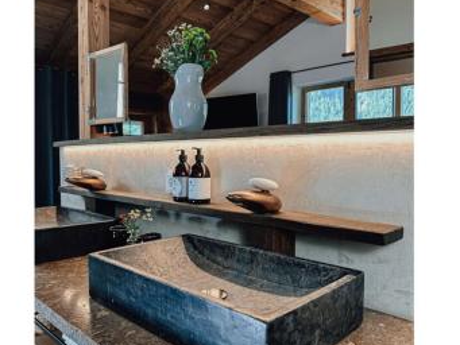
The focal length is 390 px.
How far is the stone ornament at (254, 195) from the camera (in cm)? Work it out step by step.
Opposite edges: (225, 198), (279, 198)
Real size ≈ 14.6 cm
Apparent size = 279 - 225 = 54 px
Depth = focal length * real size / apparent size = 390 * 14.6 / 54 = 105.4 cm
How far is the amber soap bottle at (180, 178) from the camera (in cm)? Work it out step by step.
Opposite edges: (182, 149), (179, 202)
Real size ≈ 18.1 cm
Apparent size = sqrt((182 - 179)^2 + (202 - 149)^2) = 53 px
Depth = focal length * real size / apparent size = 390 * 18.1 / 53 = 133.2 cm
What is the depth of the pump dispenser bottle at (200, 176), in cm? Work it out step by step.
Opposite edges: (199, 147), (199, 204)
Real size ≈ 18.2 cm
Apparent size = 204 - 147 = 57 px
Depth = focal length * real size / apparent size = 390 * 18.2 / 57 = 124.5 cm
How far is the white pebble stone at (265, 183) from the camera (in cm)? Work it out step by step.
Opposite edges: (248, 182), (278, 186)
Real size ≈ 8.3 cm
Apparent size = sqrt((278 - 248)^2 + (186 - 182)^2) = 30 px
Depth = focal length * real size / apparent size = 390 * 8.3 / 30 = 107.9 cm
